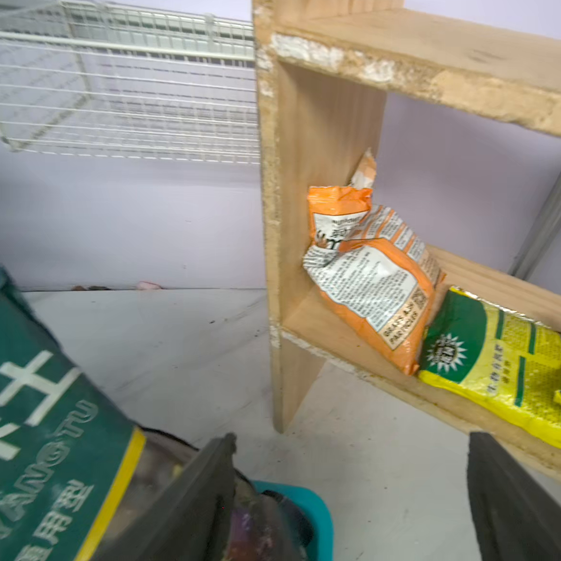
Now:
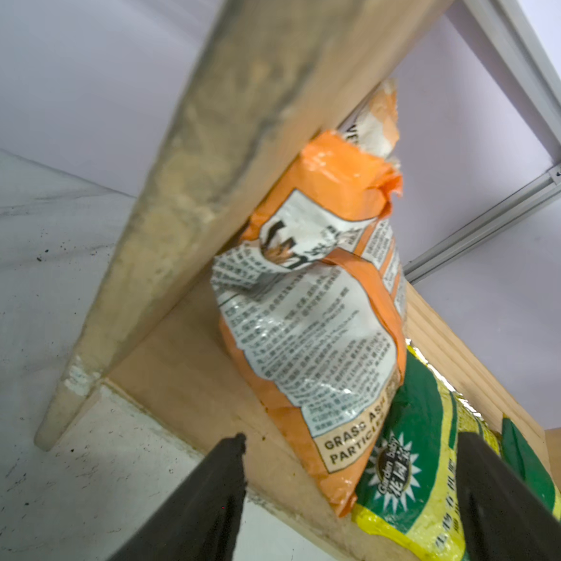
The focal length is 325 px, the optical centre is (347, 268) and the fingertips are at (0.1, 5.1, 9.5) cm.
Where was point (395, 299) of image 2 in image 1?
[407, 252]
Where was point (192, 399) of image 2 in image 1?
[318, 331]
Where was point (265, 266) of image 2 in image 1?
[321, 251]
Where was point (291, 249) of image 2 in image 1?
[325, 237]
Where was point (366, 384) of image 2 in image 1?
[394, 294]
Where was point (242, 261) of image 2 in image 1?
[313, 253]
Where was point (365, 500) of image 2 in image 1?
[425, 366]
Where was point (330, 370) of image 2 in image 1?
[370, 292]
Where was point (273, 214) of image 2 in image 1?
[315, 229]
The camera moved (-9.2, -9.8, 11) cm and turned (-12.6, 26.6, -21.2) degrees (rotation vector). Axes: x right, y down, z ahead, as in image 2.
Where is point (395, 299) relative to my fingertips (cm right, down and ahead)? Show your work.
Match in image 1: (407, 252)
Lens distortion: small
With the camera's turn undone = (407, 252) rotated by (12.6, -26.6, 21.2) degrees = (271, 173)
Disparity in y = 173 − 299 = -126 px
Pixels from centre = 173 − 268 = -95 px
Depth = (focal length × move down − pixels from centre × move ahead) / disparity = (325 × (-9.8) − (-95) × 11) / (-126) = (-3185 − (-1045)) / (-126) = -2140 / (-126) = 17.0 cm
Right of the camera = (x − centre x) × depth / focal length = (395 − 347) × 17.0 / 325 = 2.5 cm
Down from the camera = (y − centre y) × depth / focal length = (299 − 268) × 17.0 / 325 = 1.6 cm
From the fingertips = (right, down, depth) − fingertips = (2.5, 1.6, 17.0) − (0.1, 5.1, 9.5) = (2.4, -3.5, 7.5) cm
If I closed now, would that point be between the fingertips? no
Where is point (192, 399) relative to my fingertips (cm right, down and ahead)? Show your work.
Match in image 1: (318, 331)
Lens distortion: small
With the camera's turn undone = (318, 331) rotated by (12.6, -26.6, 21.2) degrees = (140, 215)
Disparity in y = 215 − 399 = -184 px
Pixels from centre = 215 − 268 = -53 px
Depth = (focal length × move down − pixels from centre × move ahead) / disparity = (325 × (-9.8) − (-53) × 11) / (-184) = (-3185 − (-583)) / (-184) = -2602 / (-184) = 14.1 cm
Right of the camera ≈ -6.8 cm
Down from the camera ≈ 5.4 cm
From the fingertips = (right, down, depth) − fingertips = (-6.8, 5.4, 14.1) − (0.1, 5.1, 9.5) = (-6.9, 0.3, 4.6) cm
If I closed now, would that point be between the fingertips? no
